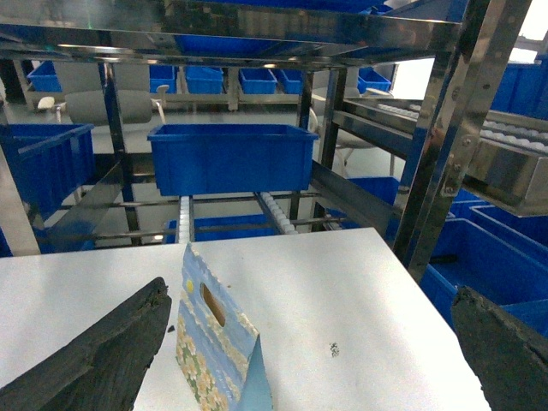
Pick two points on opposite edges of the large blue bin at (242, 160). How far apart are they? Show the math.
Physical size: about 43.8 cm
Edge pixels: (153, 160), (311, 160)
Apparent size = 311 - 153 = 158 px
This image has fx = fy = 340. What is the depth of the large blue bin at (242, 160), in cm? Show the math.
Distance from the camera = focal length * physical size / apparent size = 340 * 43.8 / 158 = 94.3 cm
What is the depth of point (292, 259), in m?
0.563
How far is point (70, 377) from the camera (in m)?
0.063
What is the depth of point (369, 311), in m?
0.475
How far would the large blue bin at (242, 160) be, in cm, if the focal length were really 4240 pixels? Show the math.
Distance from the camera = focal length * physical size / apparent size = 4240 * 43.8 / 158 = 1175.4 cm
